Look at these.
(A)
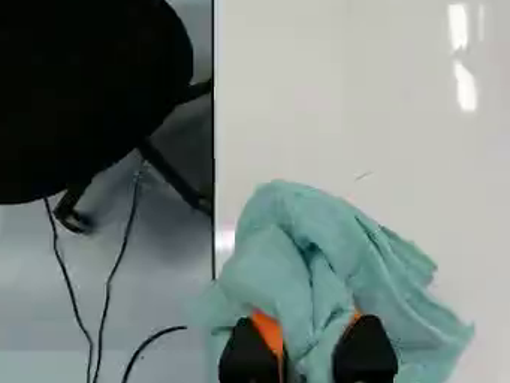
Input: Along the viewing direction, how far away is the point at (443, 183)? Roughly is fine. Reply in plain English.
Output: Close to 11 inches.
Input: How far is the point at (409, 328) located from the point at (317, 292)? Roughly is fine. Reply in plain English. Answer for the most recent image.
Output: My estimate is 2 inches.
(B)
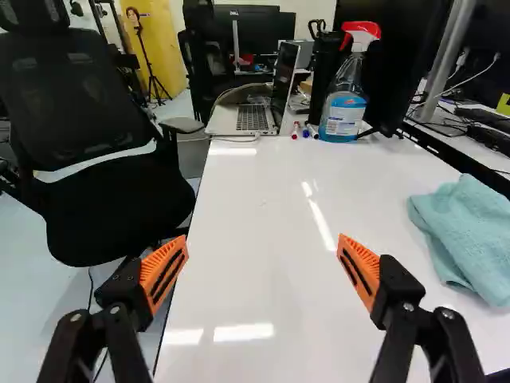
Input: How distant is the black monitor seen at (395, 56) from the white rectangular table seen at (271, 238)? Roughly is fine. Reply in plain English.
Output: About 20 inches.
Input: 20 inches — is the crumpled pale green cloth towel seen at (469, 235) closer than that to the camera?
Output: Yes
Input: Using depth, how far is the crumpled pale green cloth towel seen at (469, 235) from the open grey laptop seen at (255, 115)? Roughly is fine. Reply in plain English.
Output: I'd say 25 inches.
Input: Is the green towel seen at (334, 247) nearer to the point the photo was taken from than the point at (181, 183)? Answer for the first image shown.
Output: Yes
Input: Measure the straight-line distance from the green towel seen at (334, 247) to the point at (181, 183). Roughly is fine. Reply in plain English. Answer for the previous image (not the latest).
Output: 37 inches or so.
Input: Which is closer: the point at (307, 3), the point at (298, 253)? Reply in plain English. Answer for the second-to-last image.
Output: The point at (298, 253) is nearer the lens.
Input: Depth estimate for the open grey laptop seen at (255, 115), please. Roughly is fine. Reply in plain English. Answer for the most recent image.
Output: Roughly 27 inches from the viewpoint.
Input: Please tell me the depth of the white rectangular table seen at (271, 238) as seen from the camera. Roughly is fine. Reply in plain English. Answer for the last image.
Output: Its depth is about 11 inches.
